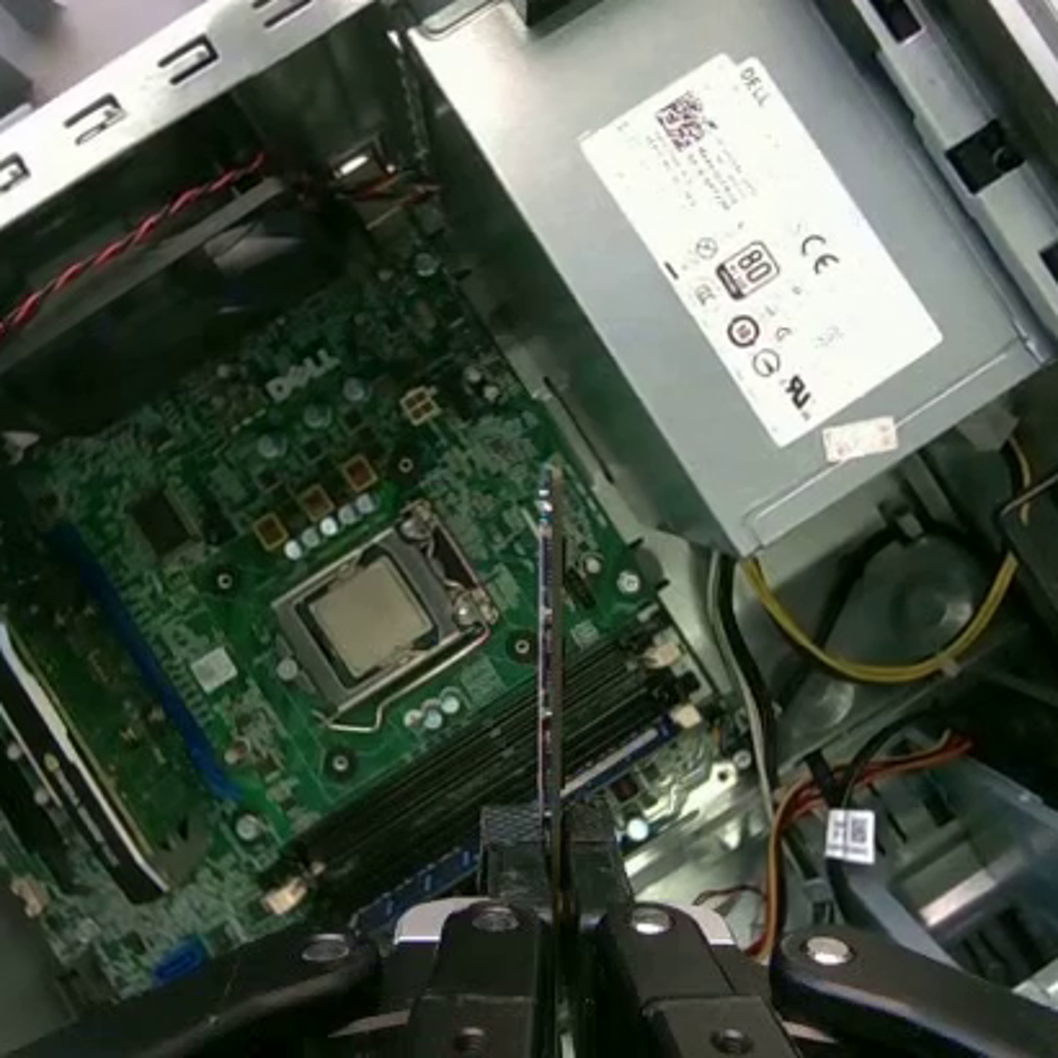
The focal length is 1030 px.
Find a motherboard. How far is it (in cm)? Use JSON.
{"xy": [210, 651], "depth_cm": 35.5}
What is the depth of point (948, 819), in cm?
35.8
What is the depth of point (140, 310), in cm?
23.6
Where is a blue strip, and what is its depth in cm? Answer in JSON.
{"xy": [65, 535], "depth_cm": 35.3}
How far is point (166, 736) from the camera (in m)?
0.330
